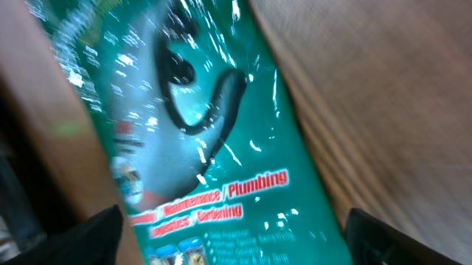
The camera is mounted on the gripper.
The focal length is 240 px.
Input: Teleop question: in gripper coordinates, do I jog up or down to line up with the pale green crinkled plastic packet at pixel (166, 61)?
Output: up
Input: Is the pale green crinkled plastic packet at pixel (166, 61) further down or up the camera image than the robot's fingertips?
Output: up
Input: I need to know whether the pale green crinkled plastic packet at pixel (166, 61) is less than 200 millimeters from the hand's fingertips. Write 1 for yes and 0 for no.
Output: 1
